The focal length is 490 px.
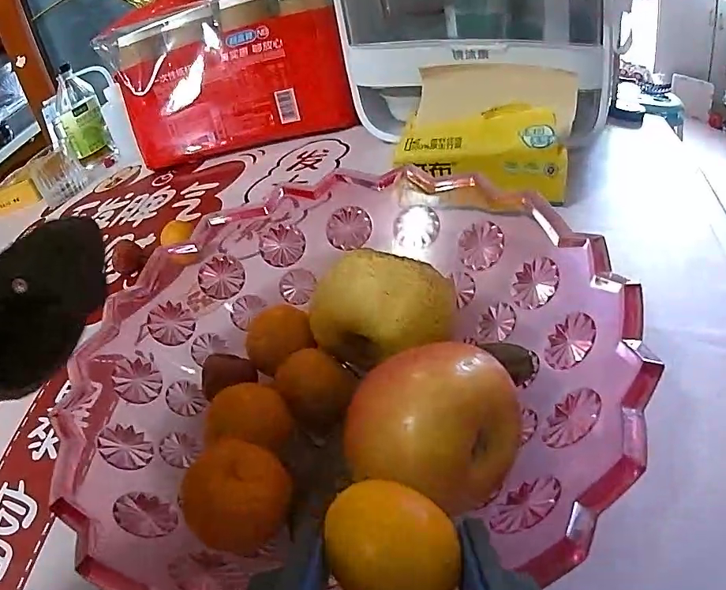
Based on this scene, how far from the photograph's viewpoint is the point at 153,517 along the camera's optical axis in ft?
0.568

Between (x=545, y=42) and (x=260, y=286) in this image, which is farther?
(x=545, y=42)

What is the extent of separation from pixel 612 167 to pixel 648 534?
0.353 metres

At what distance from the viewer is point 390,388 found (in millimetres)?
159

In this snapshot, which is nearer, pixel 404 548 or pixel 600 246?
pixel 404 548

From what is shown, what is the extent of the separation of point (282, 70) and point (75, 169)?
0.391 metres

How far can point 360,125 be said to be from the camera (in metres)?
0.561

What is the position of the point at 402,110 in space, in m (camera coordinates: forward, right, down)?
(0.474, 0.038, -0.192)

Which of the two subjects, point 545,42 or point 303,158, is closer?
point 545,42

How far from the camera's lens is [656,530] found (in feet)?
0.550

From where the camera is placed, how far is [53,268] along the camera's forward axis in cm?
15.1

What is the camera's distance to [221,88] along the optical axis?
1.694 feet

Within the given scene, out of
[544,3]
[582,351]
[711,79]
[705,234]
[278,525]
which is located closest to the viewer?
[278,525]

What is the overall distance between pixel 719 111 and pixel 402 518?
10.757 feet

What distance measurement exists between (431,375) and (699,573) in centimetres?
15.4

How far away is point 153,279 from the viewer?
270 mm

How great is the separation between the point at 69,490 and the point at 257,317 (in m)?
0.134

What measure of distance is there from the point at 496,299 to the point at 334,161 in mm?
295

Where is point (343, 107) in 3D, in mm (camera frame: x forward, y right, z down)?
(539, -24, -222)

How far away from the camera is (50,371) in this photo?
153 millimetres

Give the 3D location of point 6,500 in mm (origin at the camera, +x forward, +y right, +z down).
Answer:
(246, -253, 123)

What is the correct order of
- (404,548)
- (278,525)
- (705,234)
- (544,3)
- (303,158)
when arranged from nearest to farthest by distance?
1. (404,548)
2. (278,525)
3. (705,234)
4. (544,3)
5. (303,158)

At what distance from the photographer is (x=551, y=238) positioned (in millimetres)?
235
